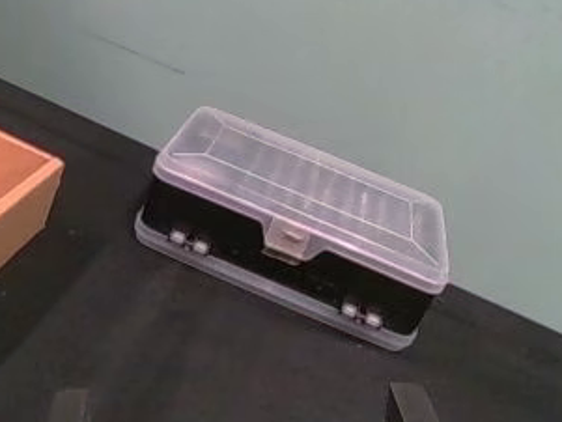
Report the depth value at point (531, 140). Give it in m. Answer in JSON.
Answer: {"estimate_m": 0.687}
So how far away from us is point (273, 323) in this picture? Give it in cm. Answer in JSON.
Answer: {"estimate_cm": 37.1}
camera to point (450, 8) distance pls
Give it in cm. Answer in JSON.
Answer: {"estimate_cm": 65.3}
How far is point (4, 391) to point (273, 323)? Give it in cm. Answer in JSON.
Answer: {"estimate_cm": 14.1}
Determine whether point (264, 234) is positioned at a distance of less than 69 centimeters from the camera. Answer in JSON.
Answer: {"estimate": true}
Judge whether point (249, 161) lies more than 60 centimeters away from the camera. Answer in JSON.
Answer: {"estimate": false}
